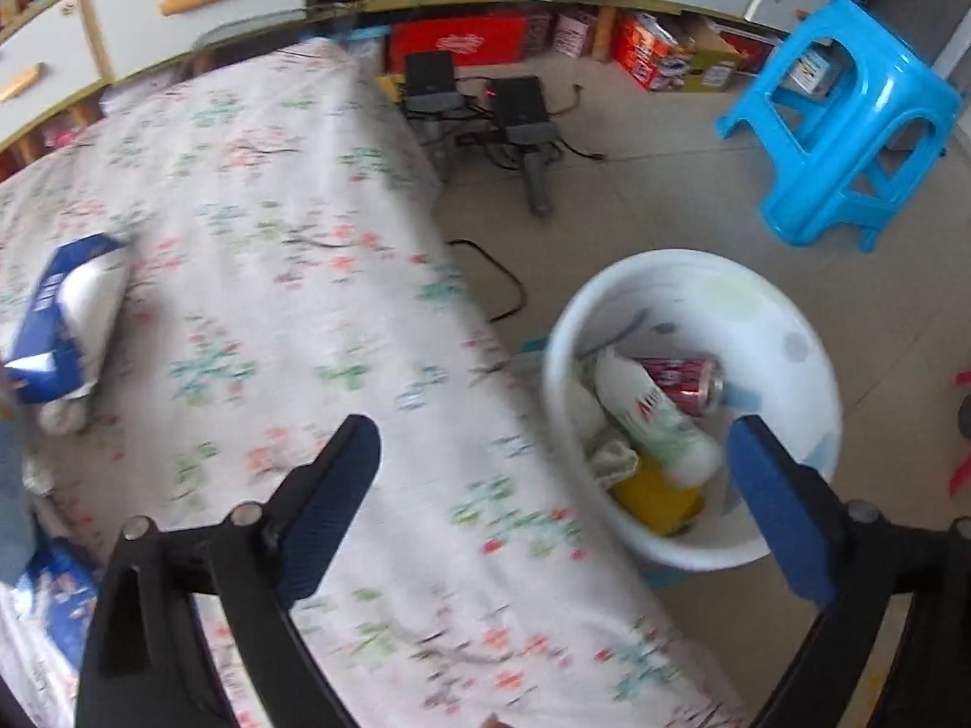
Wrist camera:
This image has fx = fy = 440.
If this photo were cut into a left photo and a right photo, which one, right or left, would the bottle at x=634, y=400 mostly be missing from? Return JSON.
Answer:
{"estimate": "left"}
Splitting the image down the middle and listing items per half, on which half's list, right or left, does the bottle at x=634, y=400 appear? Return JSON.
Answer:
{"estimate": "right"}
